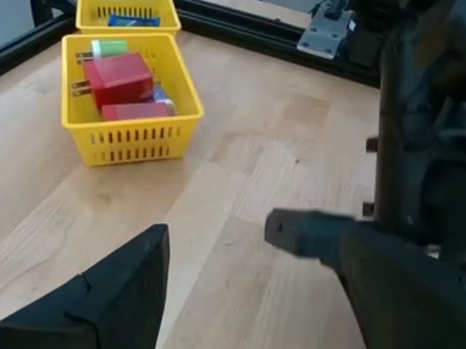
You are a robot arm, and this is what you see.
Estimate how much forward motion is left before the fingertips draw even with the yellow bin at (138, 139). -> around 219 mm
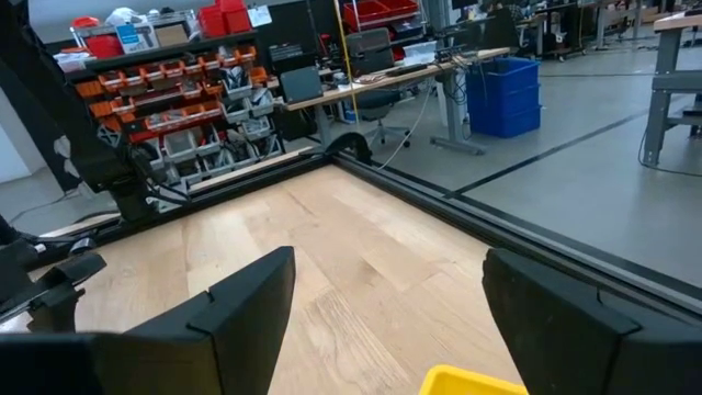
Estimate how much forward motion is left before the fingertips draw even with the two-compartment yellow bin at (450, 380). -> around 41 mm
